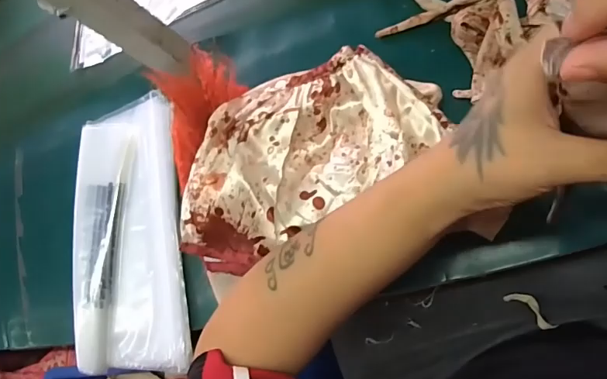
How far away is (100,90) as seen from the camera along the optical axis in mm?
651

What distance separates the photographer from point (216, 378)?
12.20 inches

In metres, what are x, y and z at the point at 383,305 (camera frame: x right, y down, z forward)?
(0.094, 0.140, 0.558)

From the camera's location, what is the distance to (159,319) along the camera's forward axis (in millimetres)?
533

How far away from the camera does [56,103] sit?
2.238 ft

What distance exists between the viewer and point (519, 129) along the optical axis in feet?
0.702

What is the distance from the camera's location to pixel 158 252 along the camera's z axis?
21.37 inches

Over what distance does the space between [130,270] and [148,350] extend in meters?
0.101

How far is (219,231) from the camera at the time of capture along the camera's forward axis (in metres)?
0.440

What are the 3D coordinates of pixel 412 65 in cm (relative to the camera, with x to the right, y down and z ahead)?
(11.1, -13.1, 47.9)

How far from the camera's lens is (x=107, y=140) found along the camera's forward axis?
0.591 meters

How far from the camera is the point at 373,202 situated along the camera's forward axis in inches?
11.15

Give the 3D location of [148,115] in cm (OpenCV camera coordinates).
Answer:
(-19.8, -9.3, 58.1)
